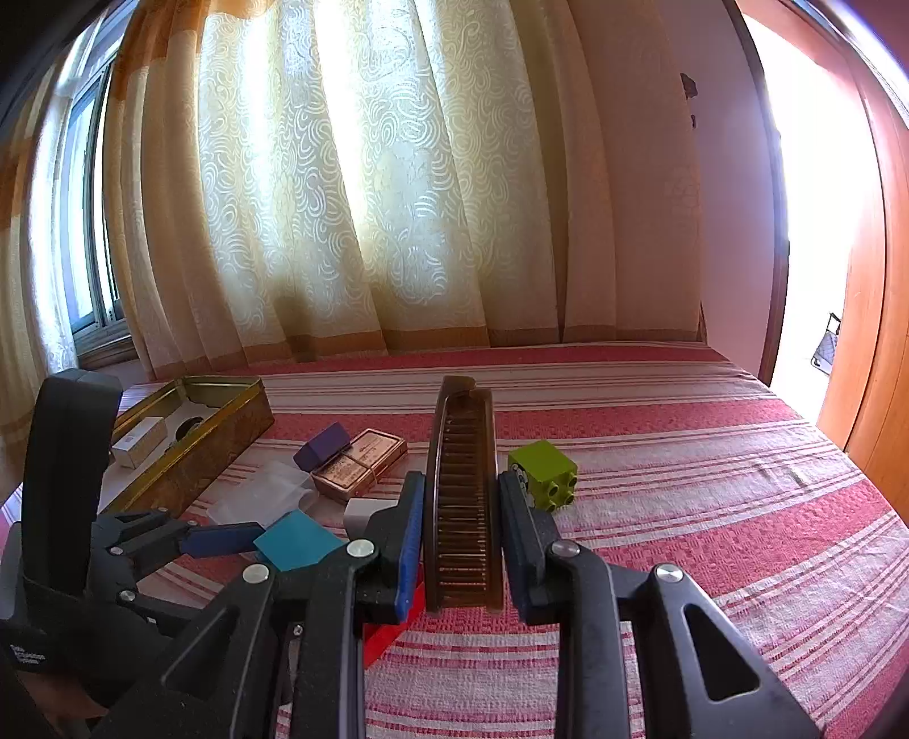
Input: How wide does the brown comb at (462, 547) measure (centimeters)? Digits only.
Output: 2.3
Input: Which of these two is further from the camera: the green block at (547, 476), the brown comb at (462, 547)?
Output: green block
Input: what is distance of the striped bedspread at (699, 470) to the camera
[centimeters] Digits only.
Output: 22.6
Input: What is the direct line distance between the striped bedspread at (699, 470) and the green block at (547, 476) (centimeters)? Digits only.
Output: 14.1
